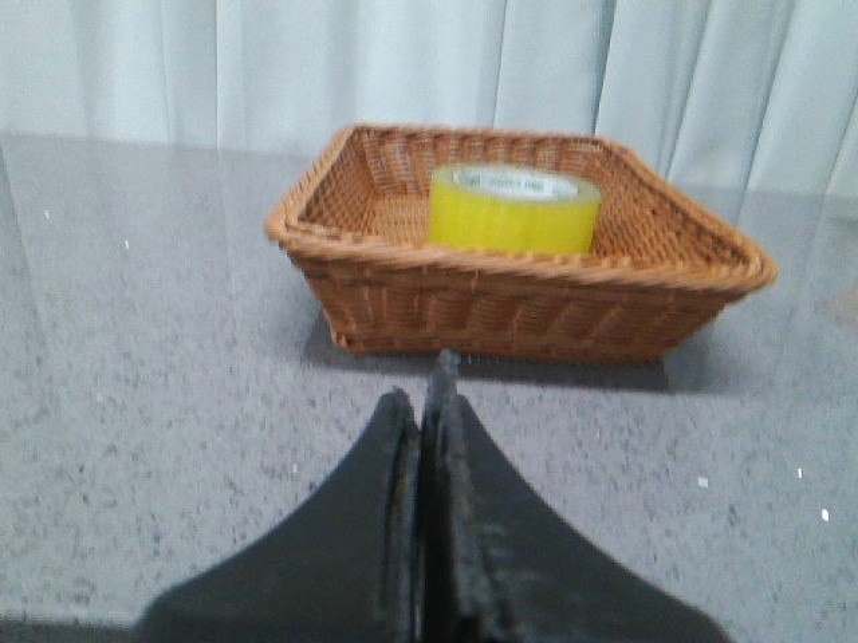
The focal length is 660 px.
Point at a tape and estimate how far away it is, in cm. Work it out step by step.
Position in the image: (516, 208)
Opposite edges: (430, 202), (597, 214)
Span in pixels = √((597 − 430)² + (214 − 202)²) = 167 px
True span ≈ 10.5 cm
Distance = focal length × true span ÷ span in pixels = 660 × 10.5 ÷ 167 = 41.5 cm
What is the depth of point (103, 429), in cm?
26.6
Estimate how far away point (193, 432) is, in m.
0.27
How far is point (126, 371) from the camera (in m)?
0.31
